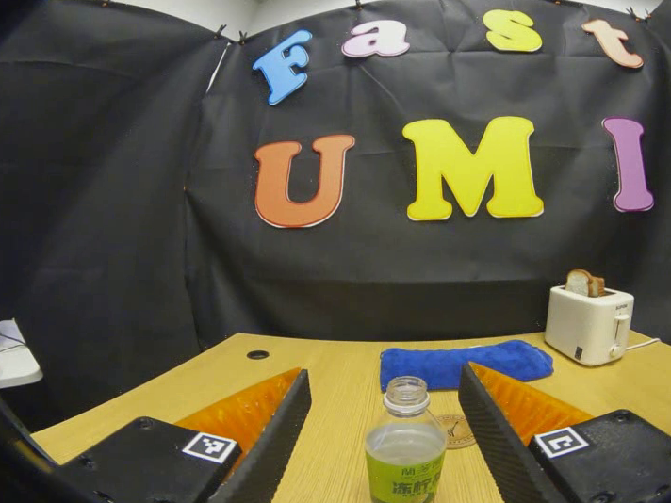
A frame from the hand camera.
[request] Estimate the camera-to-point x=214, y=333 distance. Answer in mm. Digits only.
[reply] 856
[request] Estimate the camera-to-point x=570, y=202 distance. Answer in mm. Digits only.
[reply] 548
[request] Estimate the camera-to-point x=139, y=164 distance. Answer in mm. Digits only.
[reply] 712
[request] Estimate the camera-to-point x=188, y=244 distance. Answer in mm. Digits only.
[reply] 853
